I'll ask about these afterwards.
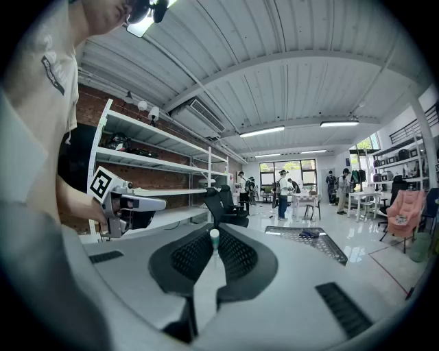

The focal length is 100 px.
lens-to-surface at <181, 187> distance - 7.9 feet
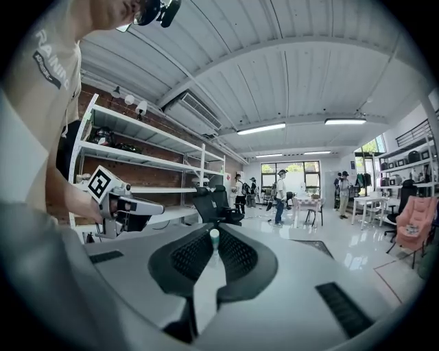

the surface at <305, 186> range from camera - 16.1 feet
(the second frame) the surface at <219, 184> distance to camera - 10.3 feet
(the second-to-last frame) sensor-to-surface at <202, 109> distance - 6.4 feet
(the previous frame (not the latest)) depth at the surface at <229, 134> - 10.9 feet
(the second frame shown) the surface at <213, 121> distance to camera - 7.8 feet
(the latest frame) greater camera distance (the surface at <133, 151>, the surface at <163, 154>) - The surface at <163, 154>
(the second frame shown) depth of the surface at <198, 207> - 5.4 feet
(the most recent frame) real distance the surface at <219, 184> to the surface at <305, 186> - 17.1 feet
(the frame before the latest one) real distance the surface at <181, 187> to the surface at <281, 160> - 18.0 feet
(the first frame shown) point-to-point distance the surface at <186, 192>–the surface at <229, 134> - 8.1 feet
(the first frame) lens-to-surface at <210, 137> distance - 10.0 feet
